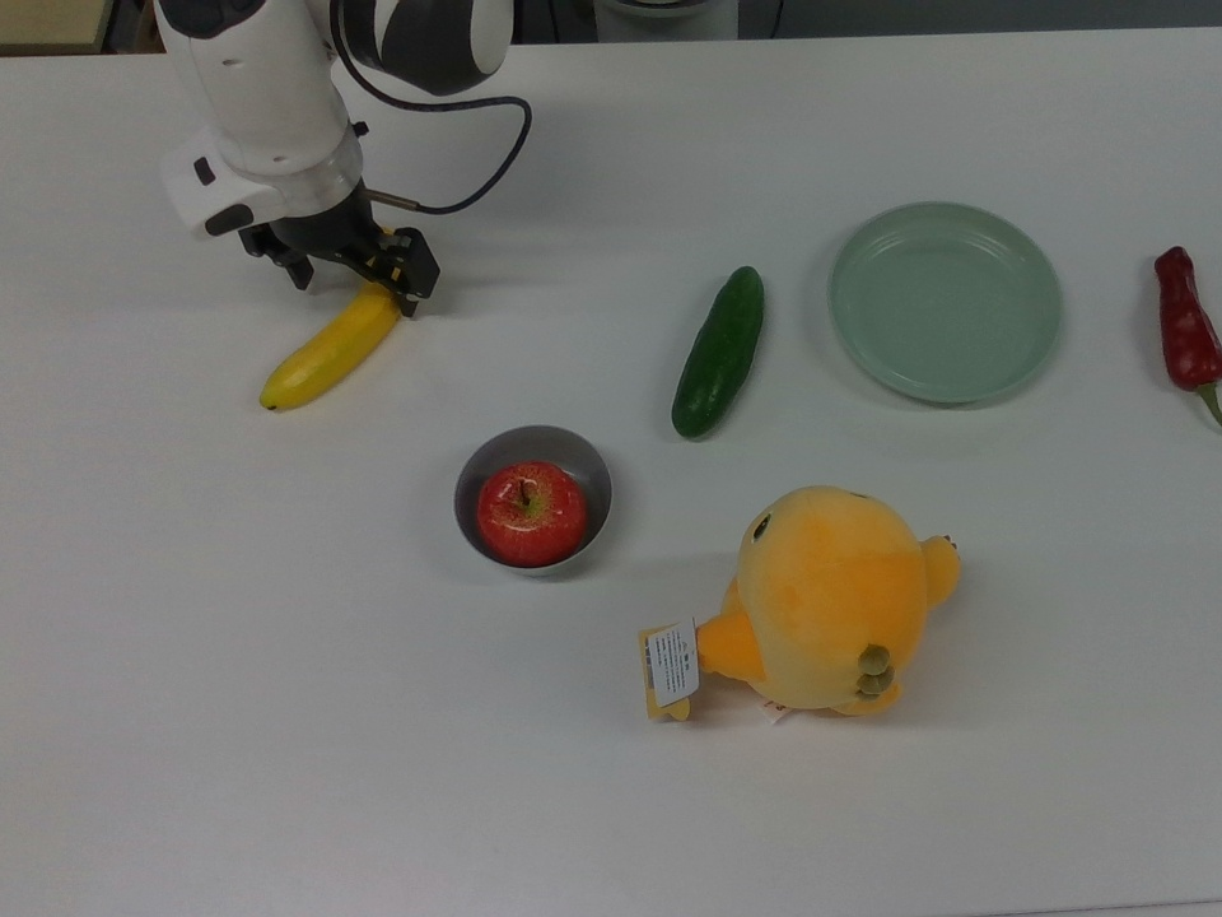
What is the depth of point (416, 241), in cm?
87.0
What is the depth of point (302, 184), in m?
0.756
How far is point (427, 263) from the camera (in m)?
0.896
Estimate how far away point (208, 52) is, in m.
0.645
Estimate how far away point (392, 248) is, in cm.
86.9
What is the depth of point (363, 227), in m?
0.844
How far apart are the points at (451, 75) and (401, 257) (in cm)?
17.9
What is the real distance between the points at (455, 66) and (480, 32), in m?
0.027
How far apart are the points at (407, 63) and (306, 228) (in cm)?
15.8
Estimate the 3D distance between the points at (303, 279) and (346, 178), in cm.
19.6
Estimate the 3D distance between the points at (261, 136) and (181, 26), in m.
0.082
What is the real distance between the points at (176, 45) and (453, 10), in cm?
15.9
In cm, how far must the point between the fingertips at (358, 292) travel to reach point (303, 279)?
4.4
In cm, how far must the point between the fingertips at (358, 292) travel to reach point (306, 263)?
4.7
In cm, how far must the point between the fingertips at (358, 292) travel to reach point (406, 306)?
5.4
